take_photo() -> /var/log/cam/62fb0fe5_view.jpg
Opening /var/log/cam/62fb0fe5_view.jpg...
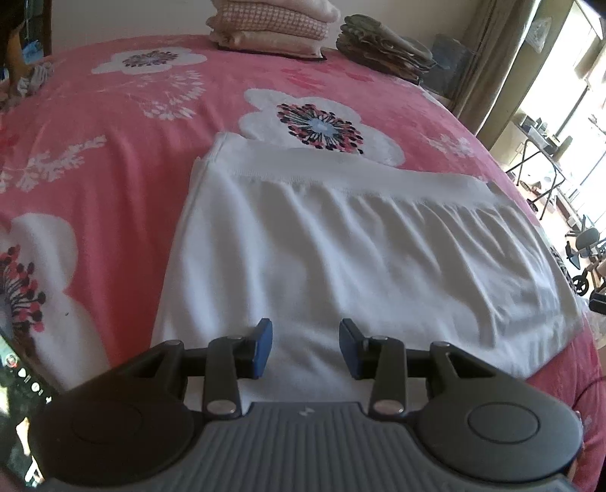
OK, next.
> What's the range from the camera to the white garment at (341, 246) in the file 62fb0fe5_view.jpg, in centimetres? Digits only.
23.7
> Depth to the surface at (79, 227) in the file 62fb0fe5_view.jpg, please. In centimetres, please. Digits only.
18.7
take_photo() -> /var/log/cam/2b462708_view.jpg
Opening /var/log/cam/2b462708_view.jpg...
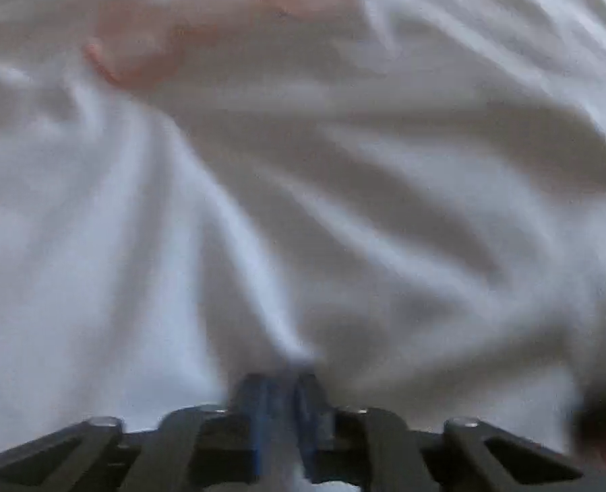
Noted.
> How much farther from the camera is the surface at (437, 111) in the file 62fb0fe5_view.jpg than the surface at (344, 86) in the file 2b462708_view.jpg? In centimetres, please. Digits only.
37.4
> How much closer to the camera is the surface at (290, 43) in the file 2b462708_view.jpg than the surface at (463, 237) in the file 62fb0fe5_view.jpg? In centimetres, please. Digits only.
5.7
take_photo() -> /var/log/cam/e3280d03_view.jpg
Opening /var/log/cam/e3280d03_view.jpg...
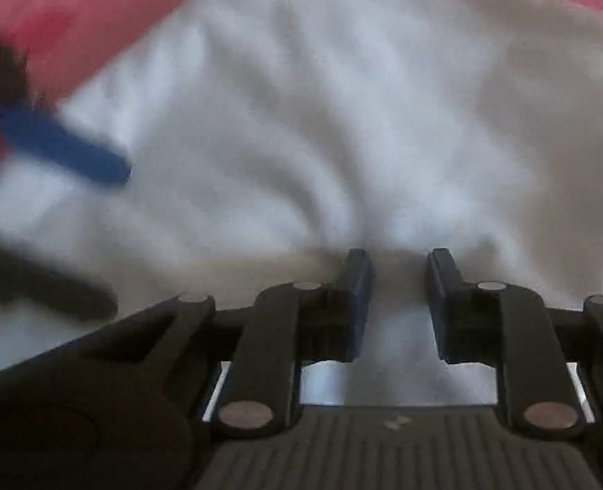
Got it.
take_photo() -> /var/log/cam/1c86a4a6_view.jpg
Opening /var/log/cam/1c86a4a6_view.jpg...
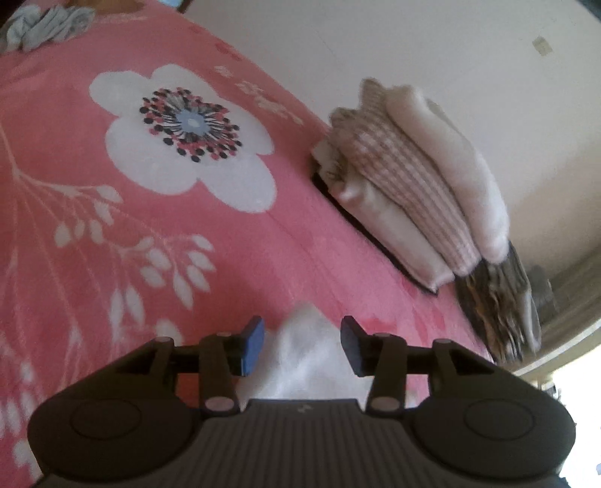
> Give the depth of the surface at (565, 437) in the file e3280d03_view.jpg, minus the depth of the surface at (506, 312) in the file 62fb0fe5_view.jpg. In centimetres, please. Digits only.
-18.1
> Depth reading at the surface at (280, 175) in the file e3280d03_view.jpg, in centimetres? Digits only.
17.0
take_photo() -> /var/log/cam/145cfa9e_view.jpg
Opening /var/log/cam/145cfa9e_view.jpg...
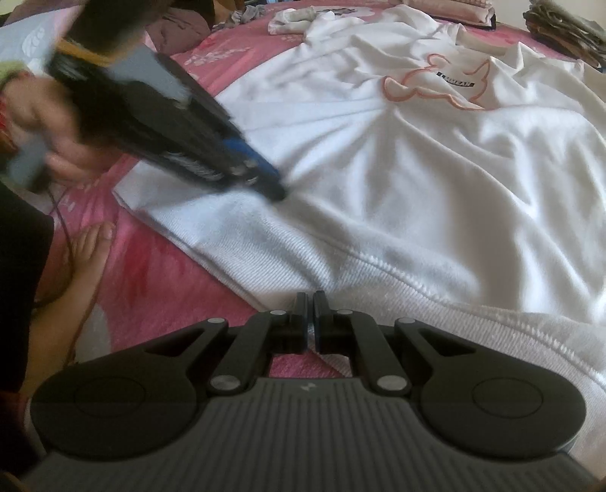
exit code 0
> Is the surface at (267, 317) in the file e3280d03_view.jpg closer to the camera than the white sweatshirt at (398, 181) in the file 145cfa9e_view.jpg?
yes
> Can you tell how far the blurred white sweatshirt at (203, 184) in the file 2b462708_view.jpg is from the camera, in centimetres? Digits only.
20.3
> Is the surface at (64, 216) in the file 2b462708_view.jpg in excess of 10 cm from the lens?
yes
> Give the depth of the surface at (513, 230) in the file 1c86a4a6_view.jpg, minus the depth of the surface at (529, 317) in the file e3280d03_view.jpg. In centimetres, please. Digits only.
110.7
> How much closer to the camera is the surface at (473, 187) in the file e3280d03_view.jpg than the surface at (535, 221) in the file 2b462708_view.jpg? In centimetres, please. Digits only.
3.7
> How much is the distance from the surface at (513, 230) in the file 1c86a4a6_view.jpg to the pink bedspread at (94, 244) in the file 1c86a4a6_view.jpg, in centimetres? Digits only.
165.0
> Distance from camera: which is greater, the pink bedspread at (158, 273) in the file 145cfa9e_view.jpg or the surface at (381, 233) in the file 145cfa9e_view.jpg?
pink bedspread at (158, 273) in the file 145cfa9e_view.jpg
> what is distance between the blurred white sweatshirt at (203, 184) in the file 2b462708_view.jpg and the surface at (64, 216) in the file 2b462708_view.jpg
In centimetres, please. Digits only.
5.9
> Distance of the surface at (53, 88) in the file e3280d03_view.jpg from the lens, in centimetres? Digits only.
25.1
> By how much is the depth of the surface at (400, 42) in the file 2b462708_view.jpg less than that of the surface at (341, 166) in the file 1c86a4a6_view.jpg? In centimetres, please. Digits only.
12.2
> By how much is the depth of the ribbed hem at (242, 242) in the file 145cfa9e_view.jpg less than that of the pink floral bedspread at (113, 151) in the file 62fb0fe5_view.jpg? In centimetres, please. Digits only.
5.8
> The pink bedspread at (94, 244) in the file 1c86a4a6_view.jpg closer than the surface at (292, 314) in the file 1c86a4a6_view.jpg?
yes
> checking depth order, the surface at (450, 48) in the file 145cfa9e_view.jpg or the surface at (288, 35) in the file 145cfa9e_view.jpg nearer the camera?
surface at (450, 48) in the file 145cfa9e_view.jpg
